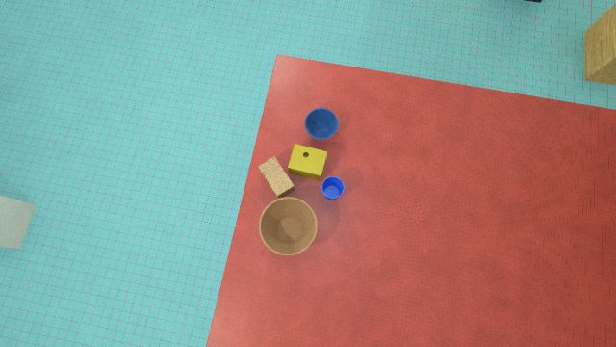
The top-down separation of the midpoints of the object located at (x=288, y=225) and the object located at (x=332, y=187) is 15.0 centimetres.
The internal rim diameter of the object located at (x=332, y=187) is 5.4 centimetres.
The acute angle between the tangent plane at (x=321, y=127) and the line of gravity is 89 deg.
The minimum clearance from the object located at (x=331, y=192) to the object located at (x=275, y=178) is 7.3 centimetres.
